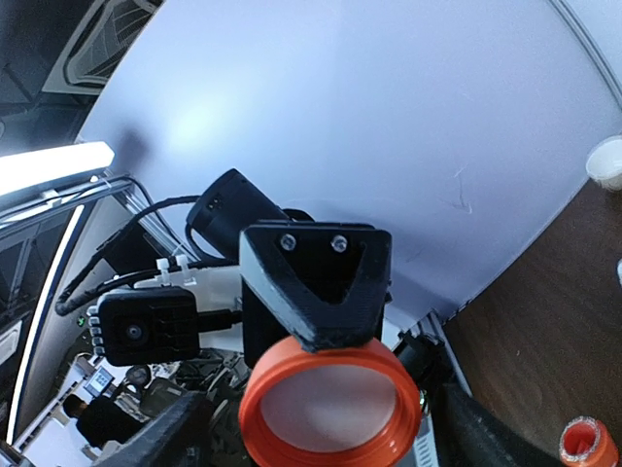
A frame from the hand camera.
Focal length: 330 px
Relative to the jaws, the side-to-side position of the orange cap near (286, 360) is 9 millimeters to the left.
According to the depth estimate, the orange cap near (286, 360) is 78 millimeters from the camera.
